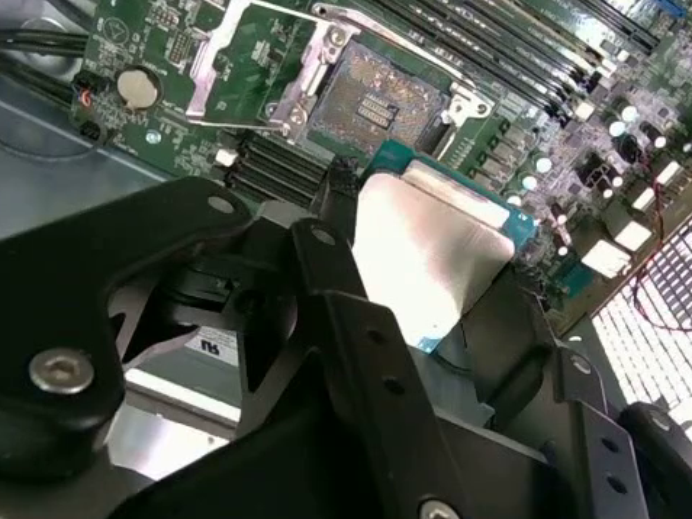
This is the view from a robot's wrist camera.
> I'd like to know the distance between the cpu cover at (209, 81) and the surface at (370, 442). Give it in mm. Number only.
273
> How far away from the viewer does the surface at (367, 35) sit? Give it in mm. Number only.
283
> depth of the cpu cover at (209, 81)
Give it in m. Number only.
0.304
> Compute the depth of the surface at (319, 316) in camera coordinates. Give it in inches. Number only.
3.5
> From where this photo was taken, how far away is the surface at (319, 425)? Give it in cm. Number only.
7.5
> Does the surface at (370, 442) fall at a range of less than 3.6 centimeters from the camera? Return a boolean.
False
